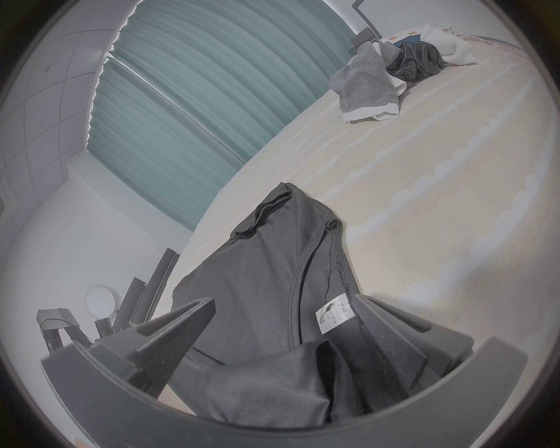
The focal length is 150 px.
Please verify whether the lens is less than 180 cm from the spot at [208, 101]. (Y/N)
Y
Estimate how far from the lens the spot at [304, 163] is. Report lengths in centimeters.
About 32.2 cm.
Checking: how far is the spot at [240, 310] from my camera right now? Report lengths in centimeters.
Approximately 18.3 cm.
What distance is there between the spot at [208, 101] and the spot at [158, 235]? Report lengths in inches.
Around 78.8 in.
